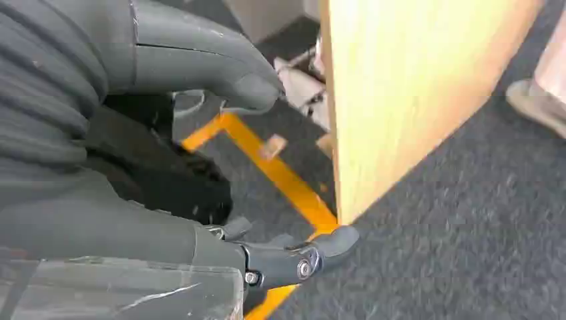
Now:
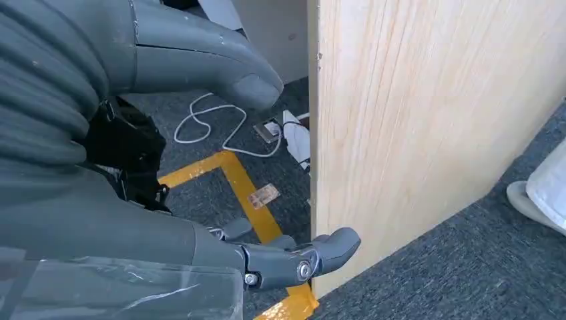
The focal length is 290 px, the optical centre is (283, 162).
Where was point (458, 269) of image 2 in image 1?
[469, 174]
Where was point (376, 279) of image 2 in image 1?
[396, 199]
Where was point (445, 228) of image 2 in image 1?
[452, 140]
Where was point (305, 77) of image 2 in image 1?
[286, 25]
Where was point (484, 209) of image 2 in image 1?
[487, 114]
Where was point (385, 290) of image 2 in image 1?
[405, 207]
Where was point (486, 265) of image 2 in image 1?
[495, 166]
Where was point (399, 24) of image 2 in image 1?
out of view
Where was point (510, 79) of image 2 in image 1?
out of view
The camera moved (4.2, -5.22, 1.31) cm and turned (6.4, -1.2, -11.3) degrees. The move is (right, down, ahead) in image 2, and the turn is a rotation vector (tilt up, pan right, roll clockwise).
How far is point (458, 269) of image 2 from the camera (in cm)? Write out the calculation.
In image 1: (469, 174)
Lens distortion: small
With the camera's turn undone = (469, 174) rotated by (-6.4, 1.2, 11.3) degrees = (472, 245)
Disparity in y = 245 − 269 = -24 px
Pixels from centre = 245 − 162 = 83 px
Depth = (focal length × move down − pixels from centre × move ahead) ÷ disparity = (290 × (-5.22) − 83 × 1.31) ÷ (-24) = (-1513.8 − 108.73) ÷ (-24) = -1622.53 ÷ (-24) = 67.6 cm
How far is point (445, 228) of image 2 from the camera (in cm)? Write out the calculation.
In image 1: (452, 140)
Lens distortion: small
With the camera's turn undone = (452, 140) rotated by (-6.4, 1.2, 11.3) degrees = (459, 207)
Disparity in y = 207 − 228 = -21 px
Pixels from centre = 207 − 162 = 45 px
Depth = (focal length × move down − pixels from centre × move ahead) ÷ disparity = (290 × (-5.22) − 45 × 1.31) ÷ (-21) = (-1513.8 − 58.95) ÷ (-21) = -1572.75 ÷ (-21) = 74.9 cm
